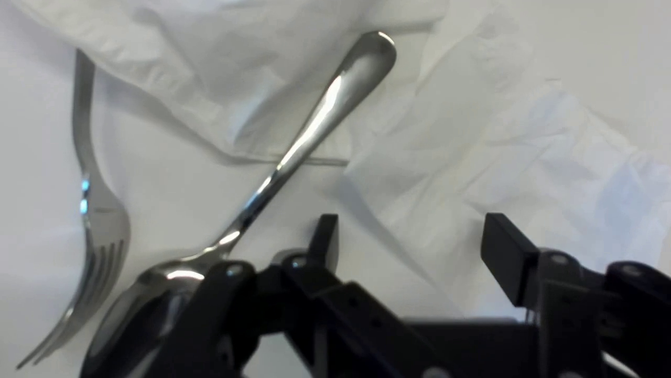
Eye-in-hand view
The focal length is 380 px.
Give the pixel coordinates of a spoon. [310, 136]
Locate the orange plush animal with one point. not found
